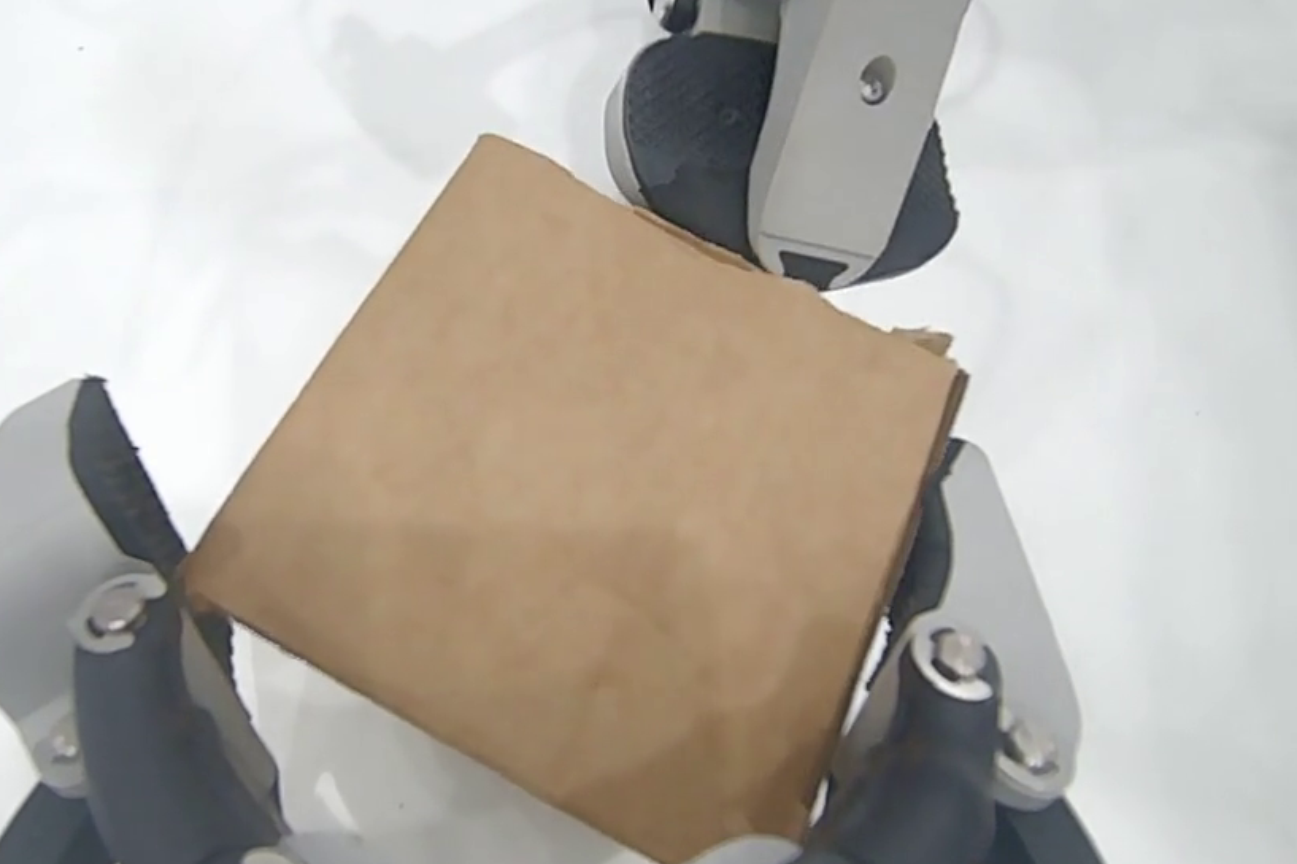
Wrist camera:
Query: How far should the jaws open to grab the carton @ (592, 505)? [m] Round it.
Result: 0.08 m
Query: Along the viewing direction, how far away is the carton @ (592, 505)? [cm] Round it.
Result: 10 cm
